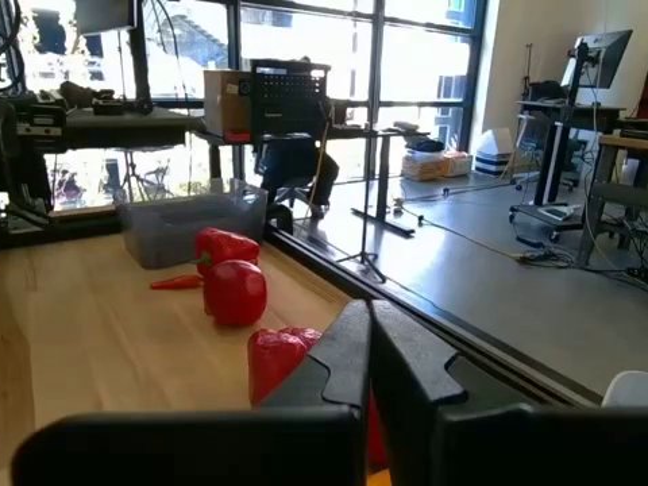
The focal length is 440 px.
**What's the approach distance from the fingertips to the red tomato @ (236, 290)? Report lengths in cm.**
29.2

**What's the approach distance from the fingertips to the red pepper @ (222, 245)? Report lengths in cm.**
38.8

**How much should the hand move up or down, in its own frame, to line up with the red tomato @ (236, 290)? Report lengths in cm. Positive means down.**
13.8

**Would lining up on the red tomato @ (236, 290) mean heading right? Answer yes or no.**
No

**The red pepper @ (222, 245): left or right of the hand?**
left

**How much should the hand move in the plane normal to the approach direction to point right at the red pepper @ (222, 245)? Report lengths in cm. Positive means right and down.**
(-14.2, 12.6)

